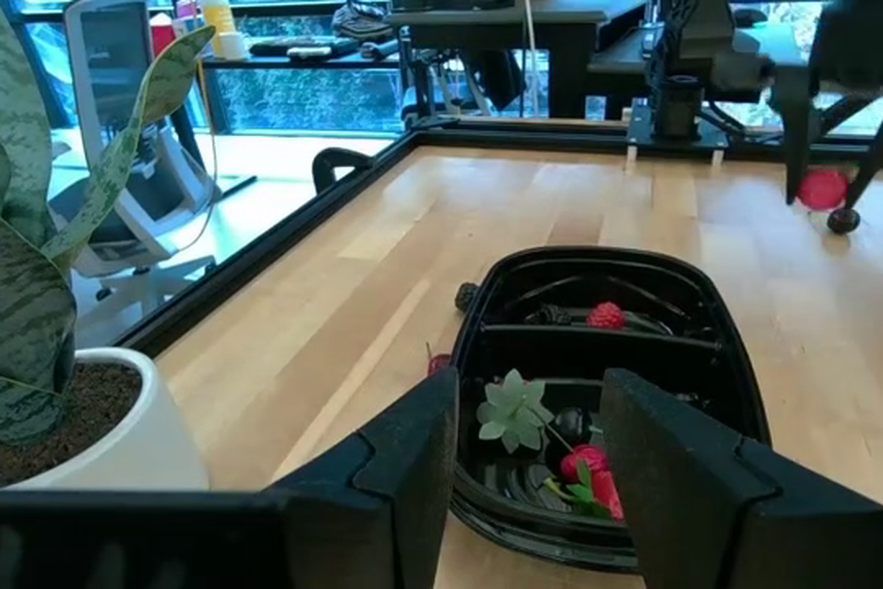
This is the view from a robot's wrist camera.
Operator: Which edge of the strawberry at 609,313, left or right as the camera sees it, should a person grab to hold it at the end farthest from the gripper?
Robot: right
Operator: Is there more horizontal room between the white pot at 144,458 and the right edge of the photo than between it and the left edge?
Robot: yes
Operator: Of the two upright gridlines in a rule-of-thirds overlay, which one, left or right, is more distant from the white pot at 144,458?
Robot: right
